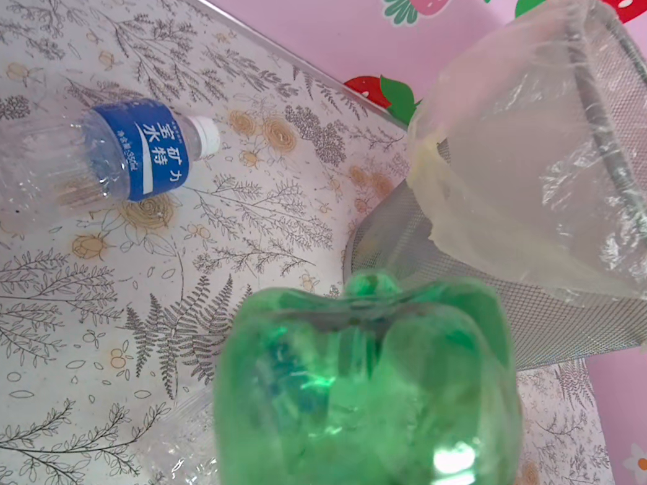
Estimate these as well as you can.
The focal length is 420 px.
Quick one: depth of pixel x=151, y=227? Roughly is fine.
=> 37 cm
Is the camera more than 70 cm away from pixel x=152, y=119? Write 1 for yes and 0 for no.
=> 0
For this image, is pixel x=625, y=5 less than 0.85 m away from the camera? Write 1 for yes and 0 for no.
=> 1
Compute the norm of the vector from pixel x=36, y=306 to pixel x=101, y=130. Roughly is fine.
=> 12 cm
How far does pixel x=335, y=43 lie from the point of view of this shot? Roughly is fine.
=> 58 cm
